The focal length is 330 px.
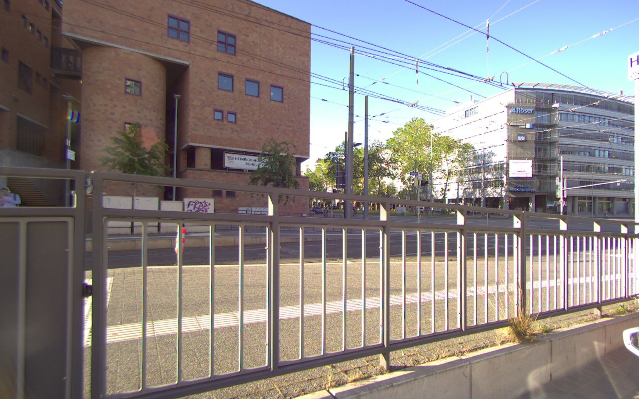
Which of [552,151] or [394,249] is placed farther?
[552,151]

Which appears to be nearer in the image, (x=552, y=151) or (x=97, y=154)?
(x=97, y=154)

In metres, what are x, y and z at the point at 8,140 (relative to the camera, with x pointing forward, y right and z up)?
(25.93, -24.80, 4.70)

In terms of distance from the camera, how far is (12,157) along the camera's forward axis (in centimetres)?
2350

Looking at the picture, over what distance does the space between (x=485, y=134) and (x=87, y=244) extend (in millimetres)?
76494

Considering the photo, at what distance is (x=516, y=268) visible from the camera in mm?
6209

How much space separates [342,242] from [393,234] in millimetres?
4625

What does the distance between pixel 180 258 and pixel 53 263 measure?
2.62m

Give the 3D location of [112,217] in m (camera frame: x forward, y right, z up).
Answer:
(11.81, -7.56, -0.54)

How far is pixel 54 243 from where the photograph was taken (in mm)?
8836

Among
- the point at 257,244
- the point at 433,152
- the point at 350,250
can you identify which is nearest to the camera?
the point at 350,250

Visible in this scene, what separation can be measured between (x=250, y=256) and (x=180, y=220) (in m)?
6.26

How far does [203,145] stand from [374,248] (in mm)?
23041

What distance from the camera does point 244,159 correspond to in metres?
30.9

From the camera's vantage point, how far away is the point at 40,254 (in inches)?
332

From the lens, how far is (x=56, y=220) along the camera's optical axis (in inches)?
444

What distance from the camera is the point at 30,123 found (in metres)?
30.5

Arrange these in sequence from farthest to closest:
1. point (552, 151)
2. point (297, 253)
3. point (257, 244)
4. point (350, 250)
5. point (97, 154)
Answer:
point (552, 151) > point (97, 154) > point (257, 244) > point (350, 250) > point (297, 253)

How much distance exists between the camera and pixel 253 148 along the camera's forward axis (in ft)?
102

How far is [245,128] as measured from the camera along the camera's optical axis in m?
30.8

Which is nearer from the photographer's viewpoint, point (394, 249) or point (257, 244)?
point (394, 249)

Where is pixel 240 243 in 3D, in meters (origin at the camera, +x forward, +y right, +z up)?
(11.37, -2.84, -1.38)

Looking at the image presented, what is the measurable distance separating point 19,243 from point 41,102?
30.4m
